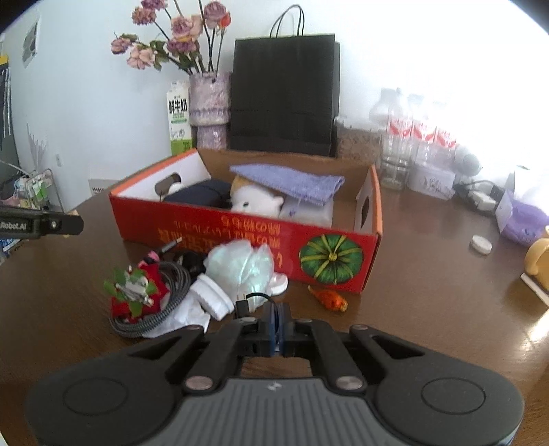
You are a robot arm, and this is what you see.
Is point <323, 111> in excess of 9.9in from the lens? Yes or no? Yes
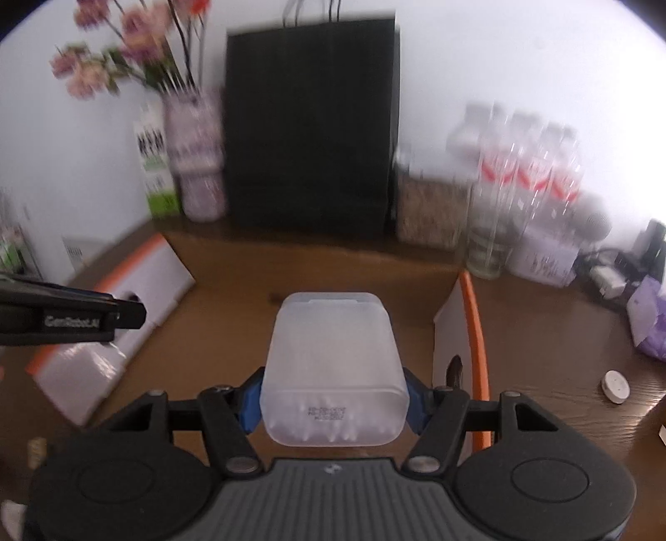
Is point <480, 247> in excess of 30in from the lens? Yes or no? No
